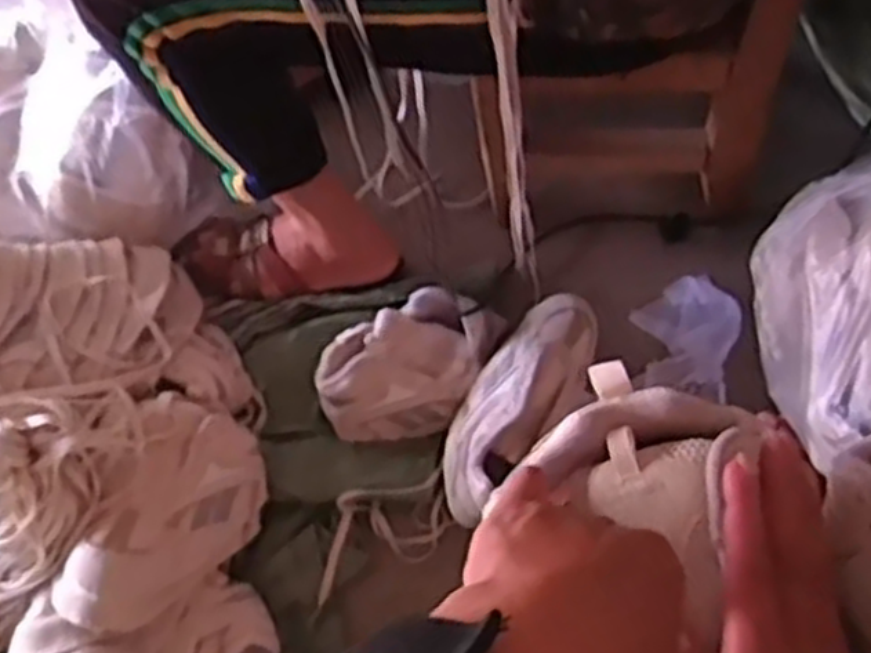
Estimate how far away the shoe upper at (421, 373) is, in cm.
107.5
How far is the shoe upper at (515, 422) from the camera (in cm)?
105.0
